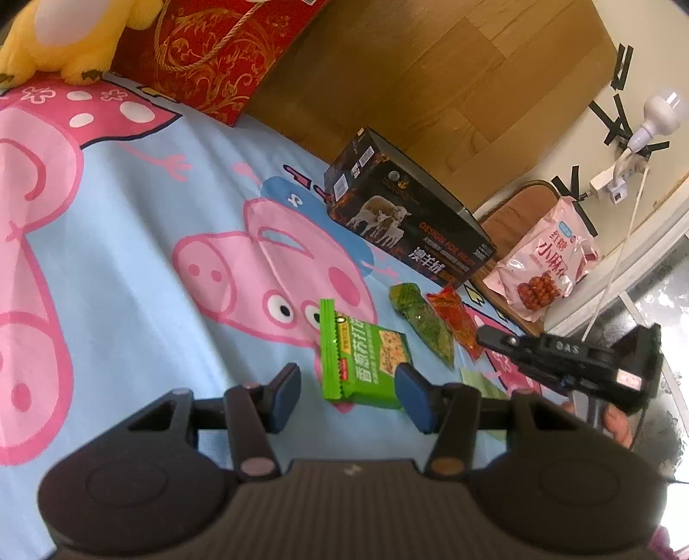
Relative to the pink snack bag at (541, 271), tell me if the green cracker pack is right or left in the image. left
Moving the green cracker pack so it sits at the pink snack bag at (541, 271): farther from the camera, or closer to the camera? farther
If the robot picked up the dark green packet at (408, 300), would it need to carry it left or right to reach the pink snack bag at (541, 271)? right
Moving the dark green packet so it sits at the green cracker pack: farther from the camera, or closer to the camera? closer
